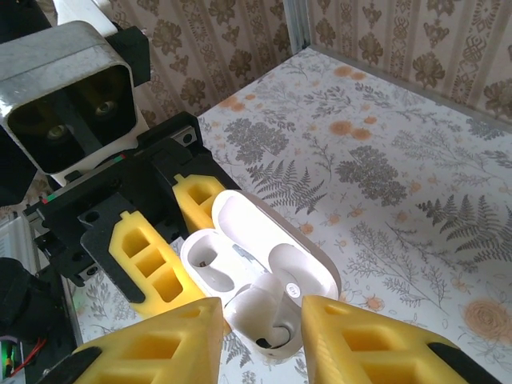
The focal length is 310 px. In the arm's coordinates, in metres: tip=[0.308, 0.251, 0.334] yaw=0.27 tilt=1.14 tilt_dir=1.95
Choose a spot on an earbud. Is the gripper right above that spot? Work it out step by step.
Earbud: pixel (251, 311)
Going straight down, the gripper lands at: (272, 325)
Offset right in the image ≈ -0.006 m
Offset up in the image ≈ 0.004 m
Image right, in the arm's axes = (cos(yaw), sin(yaw)) = (cos(0.27), sin(0.27)) = (0.964, 0.267)
Image up, in the arm's axes = (-sin(yaw), cos(yaw)) = (-0.267, 0.964)
Move = offset right · image right + offset up · image up = -0.006 · (0.964, 0.267) + 0.004 · (-0.267, 0.964) = (-0.007, 0.002) m
Goal = tip + move = (0.308, 0.251) + (-0.007, 0.002) = (0.301, 0.253) m
Distance to move = √((-0.007)² + 0.002²) = 0.007 m
Lined up (within 0.02 m)? 0.007 < 0.02, so yes
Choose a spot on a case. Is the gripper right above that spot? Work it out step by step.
Case: pixel (251, 243)
Going straight down, the gripper lands at: (272, 325)
Offset right in the image ≈ -0.005 m
Offset up in the image ≈ 0.029 m
Image right, in the arm's axes = (cos(yaw), sin(yaw)) = (cos(0.27), sin(0.27)) = (0.964, 0.267)
Image up, in the arm's axes = (-sin(yaw), cos(yaw)) = (-0.267, 0.964)
Move = offset right · image right + offset up · image up = -0.005 · (0.964, 0.267) + 0.029 · (-0.267, 0.964) = (-0.013, 0.027) m
Goal = tip + move = (0.308, 0.251) + (-0.013, 0.027) = (0.295, 0.278) m
Distance to move = √((-0.013)² + 0.027²) = 0.030 m
Lined up (within 0.02 m)? 0.030 ≥ 0.02, so no
